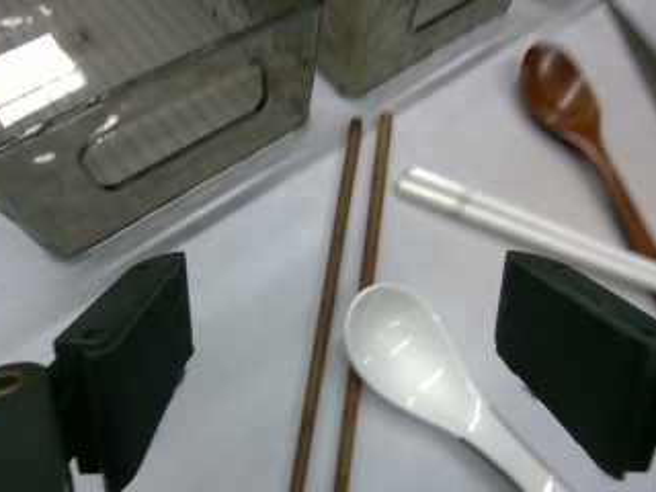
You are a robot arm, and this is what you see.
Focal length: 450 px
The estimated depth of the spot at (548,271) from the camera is 9cm.
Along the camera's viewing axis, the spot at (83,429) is 6cm out.
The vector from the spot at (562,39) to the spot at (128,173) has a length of 29cm.
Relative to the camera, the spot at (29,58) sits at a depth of 25cm.
